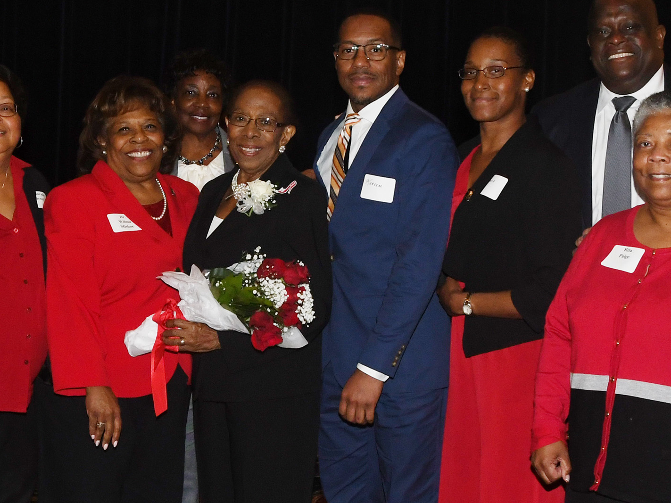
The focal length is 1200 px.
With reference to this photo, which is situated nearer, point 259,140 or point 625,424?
point 625,424

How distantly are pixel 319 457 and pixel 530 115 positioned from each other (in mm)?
1194

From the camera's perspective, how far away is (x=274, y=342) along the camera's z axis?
3.26 m

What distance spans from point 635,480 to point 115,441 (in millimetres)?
1541

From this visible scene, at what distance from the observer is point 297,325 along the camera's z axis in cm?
332

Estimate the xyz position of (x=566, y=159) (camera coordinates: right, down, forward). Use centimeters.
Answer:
(63, -25, 333)

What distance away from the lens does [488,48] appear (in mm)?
3355

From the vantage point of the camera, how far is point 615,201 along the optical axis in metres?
3.70

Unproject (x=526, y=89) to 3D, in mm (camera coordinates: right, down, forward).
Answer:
(544, -464, 3469)

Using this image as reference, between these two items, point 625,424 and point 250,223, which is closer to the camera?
point 625,424

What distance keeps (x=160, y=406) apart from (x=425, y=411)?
2.57 feet

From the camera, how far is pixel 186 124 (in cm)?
431

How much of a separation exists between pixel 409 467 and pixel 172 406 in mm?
761

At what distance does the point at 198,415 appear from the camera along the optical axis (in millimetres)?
3499

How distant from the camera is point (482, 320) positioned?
3278 millimetres

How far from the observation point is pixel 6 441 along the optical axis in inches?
141

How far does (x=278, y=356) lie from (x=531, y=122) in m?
0.98

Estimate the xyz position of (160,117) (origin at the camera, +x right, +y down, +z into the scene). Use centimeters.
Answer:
(-52, -40, 354)

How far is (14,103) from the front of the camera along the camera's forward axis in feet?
11.4

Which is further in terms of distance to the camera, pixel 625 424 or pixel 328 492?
pixel 328 492

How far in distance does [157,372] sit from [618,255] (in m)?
1.40
